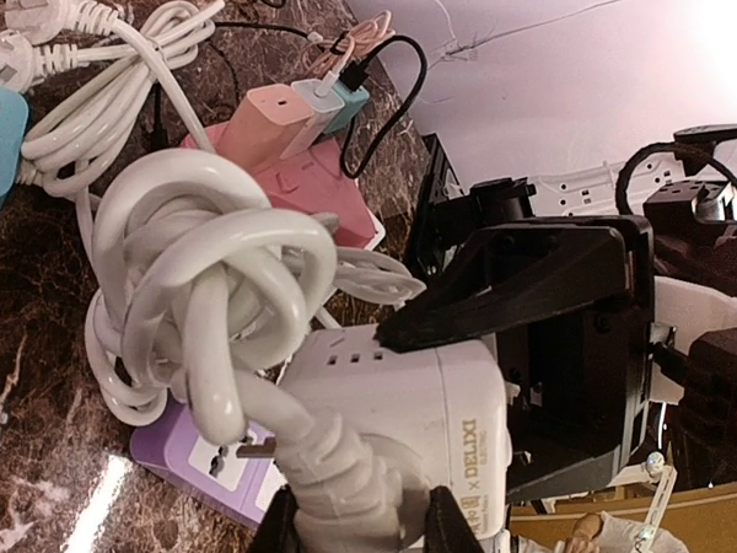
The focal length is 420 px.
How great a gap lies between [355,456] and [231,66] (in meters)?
0.31

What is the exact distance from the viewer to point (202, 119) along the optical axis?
253mm

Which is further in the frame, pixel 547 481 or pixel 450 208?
pixel 450 208

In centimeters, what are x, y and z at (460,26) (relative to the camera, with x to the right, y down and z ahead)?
(14.2, -38.4, 56.3)

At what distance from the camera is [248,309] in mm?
83

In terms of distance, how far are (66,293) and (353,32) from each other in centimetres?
22.5

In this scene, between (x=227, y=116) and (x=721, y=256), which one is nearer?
(x=721, y=256)

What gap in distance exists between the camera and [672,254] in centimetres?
17.8

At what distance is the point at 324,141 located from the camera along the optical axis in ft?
0.98

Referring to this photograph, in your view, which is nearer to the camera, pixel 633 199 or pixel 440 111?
pixel 633 199

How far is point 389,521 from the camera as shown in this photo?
0.07m

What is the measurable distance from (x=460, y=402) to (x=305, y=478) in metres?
0.04

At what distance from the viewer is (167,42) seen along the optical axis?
19.0 cm

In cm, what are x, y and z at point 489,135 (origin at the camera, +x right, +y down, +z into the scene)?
(21.0, -24.4, 68.6)

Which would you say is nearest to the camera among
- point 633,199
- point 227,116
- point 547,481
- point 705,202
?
point 547,481

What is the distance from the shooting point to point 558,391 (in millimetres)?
158

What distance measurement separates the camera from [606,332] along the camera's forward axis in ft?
0.44

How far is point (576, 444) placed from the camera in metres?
0.14

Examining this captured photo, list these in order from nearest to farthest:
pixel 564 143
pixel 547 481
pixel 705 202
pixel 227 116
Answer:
pixel 547 481
pixel 705 202
pixel 227 116
pixel 564 143

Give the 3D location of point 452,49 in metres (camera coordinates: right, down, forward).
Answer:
(0.134, -0.357, 0.593)

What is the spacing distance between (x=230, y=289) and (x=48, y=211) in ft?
0.48

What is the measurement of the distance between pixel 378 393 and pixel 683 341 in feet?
0.39

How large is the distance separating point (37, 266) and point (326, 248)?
151 mm
